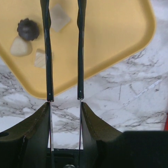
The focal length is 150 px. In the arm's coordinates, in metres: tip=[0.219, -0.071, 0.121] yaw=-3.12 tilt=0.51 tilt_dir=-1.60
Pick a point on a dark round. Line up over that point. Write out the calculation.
Dark round: pixel (27, 29)
Going straight down, the gripper lands at: (66, 73)
Error right in the image ~ -0.051 m
Error up in the image ~ 0.069 m
Image right, in the arm's axes = (cos(yaw), sin(yaw)) = (cos(-3.12), sin(-3.12)) = (-1.000, -0.022)
Image up, in the arm's axes = (-sin(yaw), cos(yaw)) = (0.022, -1.000)
Move = error right * image right + error up * image up = -0.051 * (-1.000, -0.022) + 0.069 * (0.022, -1.000) = (0.053, -0.068) m
Target = tip + move = (0.219, -0.071) + (0.053, -0.068) = (0.272, -0.139) m
Length of the move = sqrt(0.053**2 + (-0.068)**2) = 0.086 m
Lined up to begin with (within 0.02 m)? 0.086 >= 0.02, so no
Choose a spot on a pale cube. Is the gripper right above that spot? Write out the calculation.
Pale cube: pixel (59, 17)
Going straight down, the gripper lands at: (66, 73)
Error right in the image ~ -0.008 m
Error up in the image ~ 0.084 m
Image right, in the arm's axes = (cos(yaw), sin(yaw)) = (cos(-3.12), sin(-3.12)) = (-1.000, -0.022)
Image up, in the arm's axes = (-sin(yaw), cos(yaw)) = (0.022, -1.000)
Move = error right * image right + error up * image up = -0.008 * (-1.000, -0.022) + 0.084 * (0.022, -1.000) = (0.010, -0.084) m
Target = tip + move = (0.219, -0.071) + (0.010, -0.084) = (0.229, -0.155) m
Length of the move = sqrt(0.010**2 + (-0.084)**2) = 0.085 m
Lined up (within 0.02 m)? 0.085 >= 0.02, so no
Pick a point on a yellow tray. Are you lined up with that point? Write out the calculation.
Yellow tray: pixel (119, 31)
Going straight down, the gripper lands at: (66, 73)
Error right in the image ~ 0.080 m
Error up in the image ~ 0.066 m
Image right, in the arm's axes = (cos(yaw), sin(yaw)) = (cos(-3.12), sin(-3.12)) = (-1.000, -0.022)
Image up, in the arm's axes = (-sin(yaw), cos(yaw)) = (0.022, -1.000)
Move = error right * image right + error up * image up = 0.080 * (-1.000, -0.022) + 0.066 * (0.022, -1.000) = (-0.079, -0.068) m
Target = tip + move = (0.219, -0.071) + (-0.079, -0.068) = (0.140, -0.139) m
Length of the move = sqrt((-0.079)**2 + (-0.068)**2) = 0.104 m
Lined up (within 0.02 m)? 0.104 >= 0.02, so no
